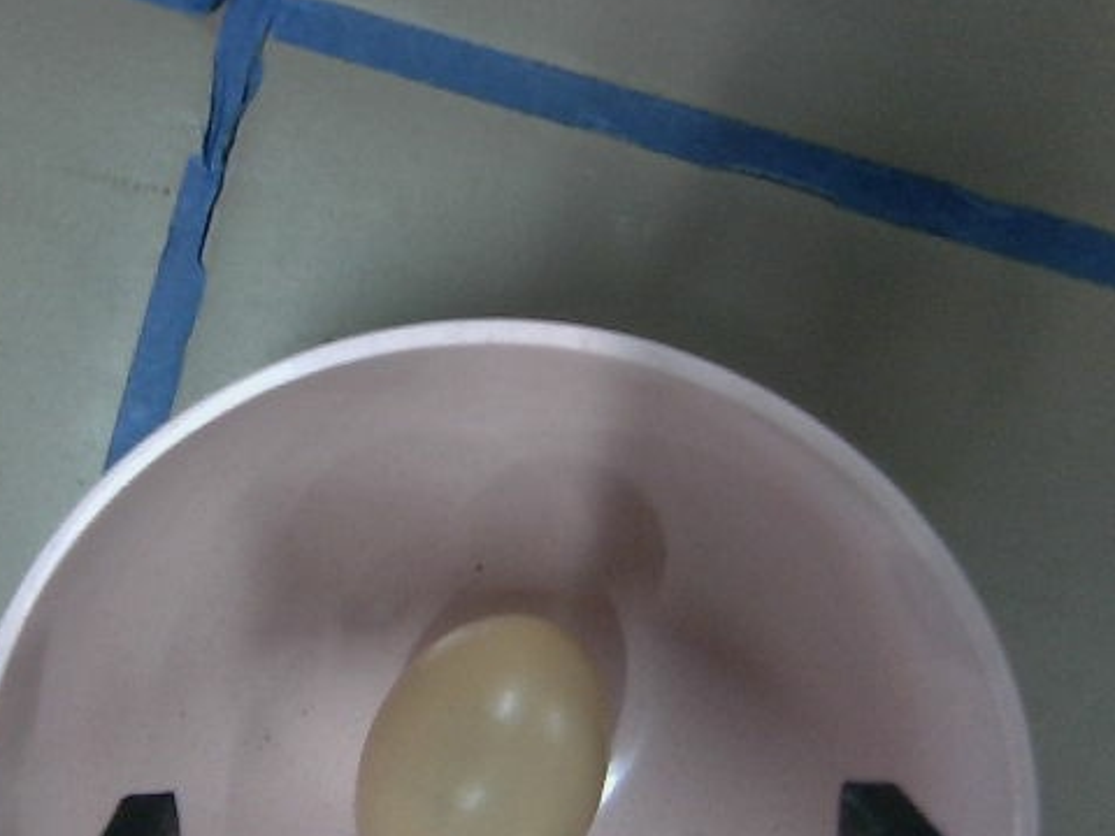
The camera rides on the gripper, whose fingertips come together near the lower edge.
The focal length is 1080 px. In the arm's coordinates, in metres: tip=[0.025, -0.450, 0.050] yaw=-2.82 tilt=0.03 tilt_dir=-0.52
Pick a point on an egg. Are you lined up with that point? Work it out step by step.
Egg: at (486, 746)
Going straight down, the gripper lands at: (495, 760)
Offset right in the picture ≈ -0.001 m
Offset up in the picture ≈ 0.003 m
Picture right, in the arm's axes = (cos(yaw), sin(yaw)) = (cos(-2.82), sin(-2.82)) = (-0.949, -0.316)
Picture up, in the arm's axes = (-sin(yaw), cos(yaw)) = (0.316, -0.949)
Move = offset right × picture right + offset up × picture up = -0.001 × (-0.949, -0.316) + 0.003 × (0.316, -0.949) = (0.002, -0.003) m
New position = tip + move = (0.025, -0.450) + (0.002, -0.003) = (0.027, -0.453) m
Distance to move = √(0.002² + (-0.003)²) = 0.004 m
Lined up (within 0.02 m)? 0.004 < 0.02, so yes
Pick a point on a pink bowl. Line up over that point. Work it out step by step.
Pink bowl: at (207, 637)
Going straight down, the gripper lands at: (495, 760)
Offset right in the picture ≈ -0.051 m
Offset up in the picture ≈ 0.017 m
Picture right, in the arm's axes = (cos(yaw), sin(yaw)) = (cos(-2.82), sin(-2.82)) = (-0.949, -0.316)
Picture up, in the arm's axes = (-sin(yaw), cos(yaw)) = (0.316, -0.949)
Move = offset right × picture right + offset up × picture up = -0.051 × (-0.949, -0.316) + 0.017 × (0.316, -0.949) = (0.054, 0.000) m
New position = tip + move = (0.025, -0.450) + (0.054, 0.000) = (0.079, -0.450) m
Distance to move = √(0.054² + 0.000²) = 0.054 m
Lined up already (within 0.02 m)? 0.054 ≥ 0.02, so no
